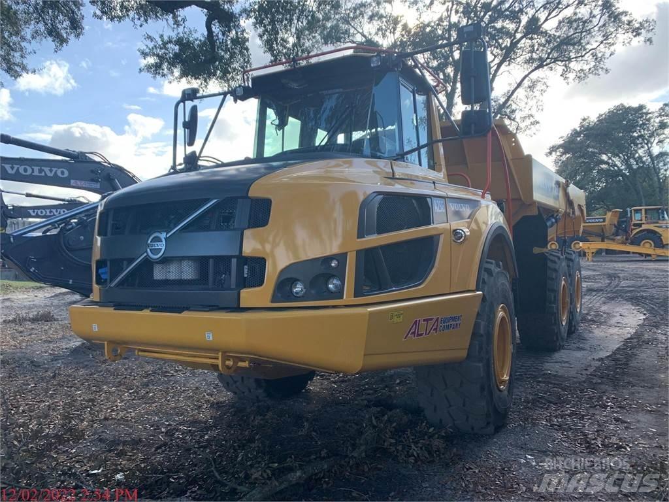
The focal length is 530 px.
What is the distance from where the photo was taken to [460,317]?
334cm

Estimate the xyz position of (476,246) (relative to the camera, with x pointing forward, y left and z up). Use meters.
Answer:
(3.64, -0.99, 0.03)

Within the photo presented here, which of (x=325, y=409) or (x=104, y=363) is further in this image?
(x=104, y=363)

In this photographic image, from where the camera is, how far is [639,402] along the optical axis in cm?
439

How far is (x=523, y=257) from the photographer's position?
6.85 m

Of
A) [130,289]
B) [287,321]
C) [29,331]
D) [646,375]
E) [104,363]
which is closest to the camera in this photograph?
[287,321]

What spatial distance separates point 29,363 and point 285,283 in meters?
5.22

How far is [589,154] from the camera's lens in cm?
3769

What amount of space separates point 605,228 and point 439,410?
28.0 metres

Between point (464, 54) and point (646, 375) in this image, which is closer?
point (464, 54)

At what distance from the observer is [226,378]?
179 inches

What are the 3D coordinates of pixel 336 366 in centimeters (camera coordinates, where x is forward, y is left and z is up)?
(272, -1, -60)

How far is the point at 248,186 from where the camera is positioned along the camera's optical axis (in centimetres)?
290

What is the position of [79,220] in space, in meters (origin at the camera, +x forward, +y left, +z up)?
(7.46, 3.62, 0.43)

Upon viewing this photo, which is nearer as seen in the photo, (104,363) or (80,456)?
(80,456)

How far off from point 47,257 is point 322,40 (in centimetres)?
801

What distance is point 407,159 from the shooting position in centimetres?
394

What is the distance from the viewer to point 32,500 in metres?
3.03

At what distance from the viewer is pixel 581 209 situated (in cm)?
1002

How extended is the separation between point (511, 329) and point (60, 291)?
629 inches

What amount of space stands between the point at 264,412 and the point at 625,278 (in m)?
14.8

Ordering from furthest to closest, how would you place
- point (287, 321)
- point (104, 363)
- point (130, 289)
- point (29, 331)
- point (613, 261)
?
point (613, 261)
point (29, 331)
point (104, 363)
point (130, 289)
point (287, 321)

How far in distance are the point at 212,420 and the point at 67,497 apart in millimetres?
1321
